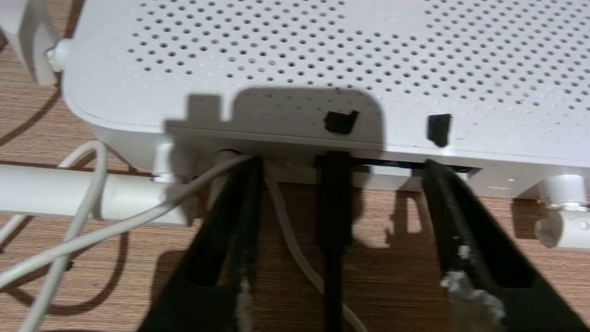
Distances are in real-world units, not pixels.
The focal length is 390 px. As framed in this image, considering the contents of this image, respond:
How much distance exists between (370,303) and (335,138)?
2.35 inches

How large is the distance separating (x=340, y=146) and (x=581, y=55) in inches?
3.66

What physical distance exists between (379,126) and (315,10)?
47 millimetres

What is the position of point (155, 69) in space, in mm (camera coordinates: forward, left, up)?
(123, 42, 29)

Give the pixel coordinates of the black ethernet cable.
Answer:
[333,205]

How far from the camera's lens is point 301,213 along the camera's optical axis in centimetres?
14.6

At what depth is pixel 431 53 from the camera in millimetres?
130

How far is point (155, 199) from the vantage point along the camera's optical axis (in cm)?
11.7

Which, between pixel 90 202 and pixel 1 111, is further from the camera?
pixel 1 111

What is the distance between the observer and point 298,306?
0.131 metres

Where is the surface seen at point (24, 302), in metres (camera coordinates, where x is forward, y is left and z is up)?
(0.126, 0.087, -0.044)

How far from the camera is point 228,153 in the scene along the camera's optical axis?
0.124 m

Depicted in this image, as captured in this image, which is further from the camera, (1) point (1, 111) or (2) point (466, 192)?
(1) point (1, 111)

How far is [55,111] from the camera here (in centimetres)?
15.7

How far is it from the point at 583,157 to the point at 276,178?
0.332ft

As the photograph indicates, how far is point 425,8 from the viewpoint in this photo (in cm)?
13.6

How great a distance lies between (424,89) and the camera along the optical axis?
124 mm
